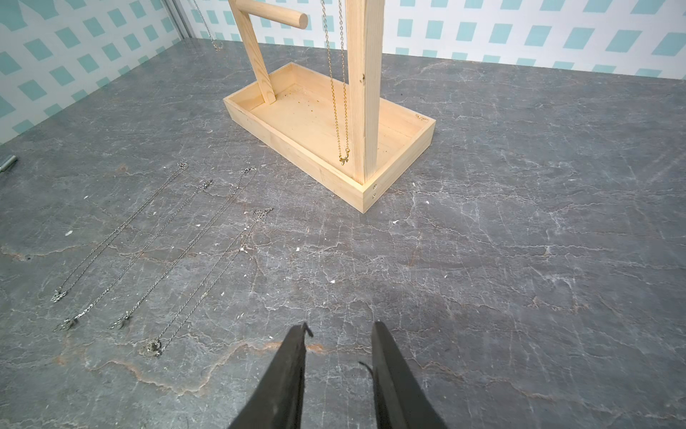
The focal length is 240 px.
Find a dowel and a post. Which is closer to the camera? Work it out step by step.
Dowel: at (282, 16), depth ≈ 29.3 cm
Post: at (368, 130), depth ≈ 23.0 cm
Depths: 23.0 < 29.3
Closer: post
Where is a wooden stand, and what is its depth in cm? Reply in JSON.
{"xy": [282, 108], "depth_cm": 43.5}
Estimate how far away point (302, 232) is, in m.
0.28
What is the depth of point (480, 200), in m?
0.28
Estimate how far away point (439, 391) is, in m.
0.18
